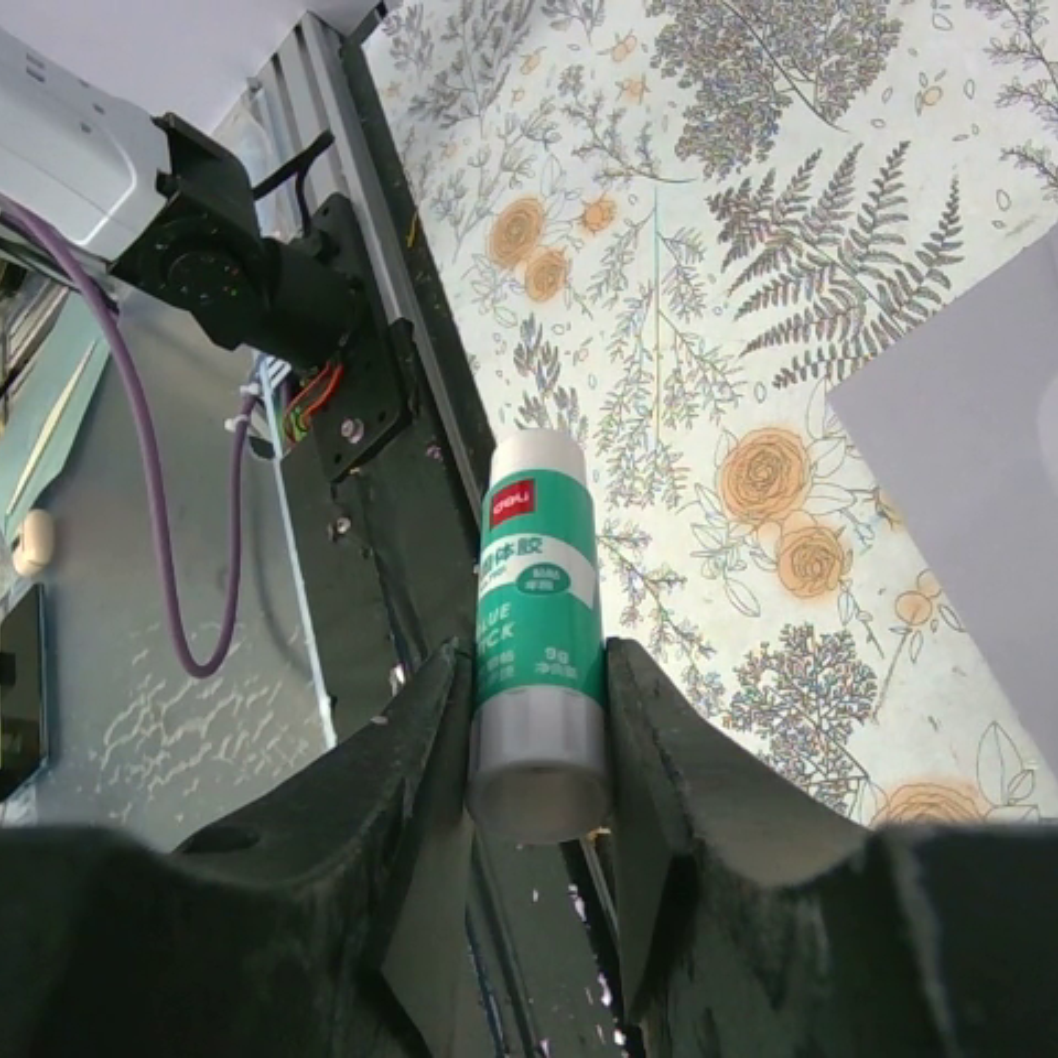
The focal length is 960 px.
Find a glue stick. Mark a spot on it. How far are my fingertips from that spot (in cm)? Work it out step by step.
Where the fingertips would meet: pixel (541, 657), depth: about 14.9 cm
Glue stick: pixel (541, 761), depth: about 11.9 cm
Forward = object depth - fingertip depth = 11.9 - 14.9 = -3.0 cm
Right of the fingertips: about 0.0 cm
Down from the fingertips: about 0.9 cm
Total distance = sqrt(forward^2 + right^2 + down^2) = sqrt((-3.0)^2 + 0.0^2 + 0.9^2) = 3.1 cm
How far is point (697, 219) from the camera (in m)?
0.427
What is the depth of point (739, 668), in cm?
36.3
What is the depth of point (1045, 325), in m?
0.318
